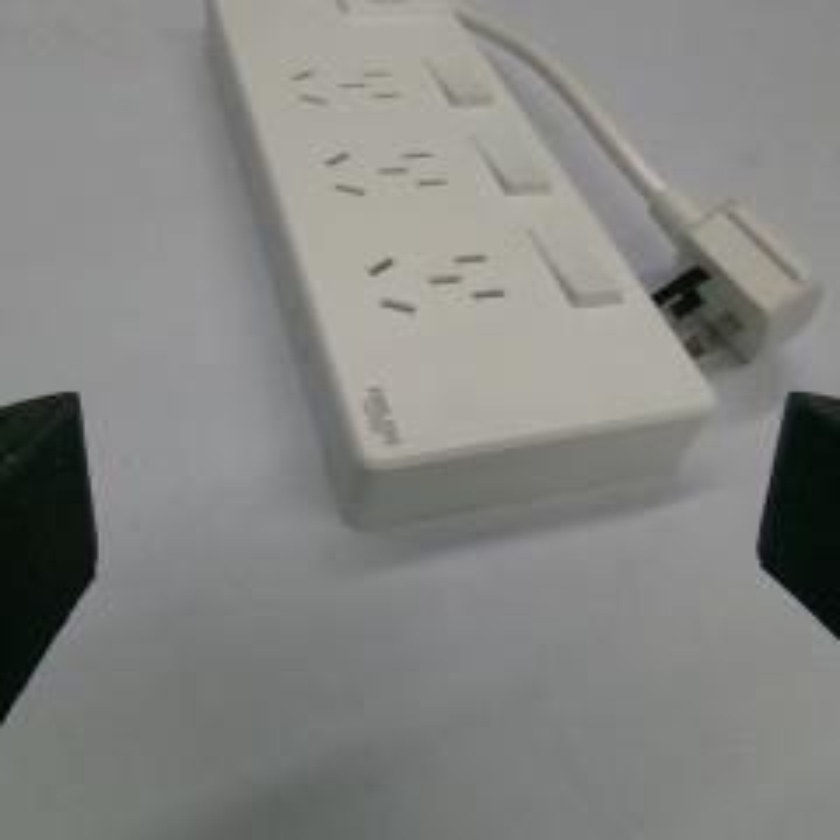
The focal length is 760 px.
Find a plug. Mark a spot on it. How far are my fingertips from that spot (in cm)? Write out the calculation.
Where the fingertips would meet: pixel (446, 434), depth ≈ 11.2 cm
Plug: pixel (750, 285), depth ≈ 18.8 cm
Ahead = object depth - fingertip depth = 18.8 - 11.2 = 7.6 cm
Right of the fingertips ≈ 8.3 cm
Down from the fingertips ≈ -3.6 cm
Distance = √(ahead² + right² + down²) = √(7.6² + 8.3² + (-3.6)²) = 11.8 cm
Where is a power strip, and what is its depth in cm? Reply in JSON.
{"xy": [498, 372], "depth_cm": 16.9}
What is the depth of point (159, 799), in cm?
13.1
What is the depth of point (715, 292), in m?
0.202
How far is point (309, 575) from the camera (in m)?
0.160
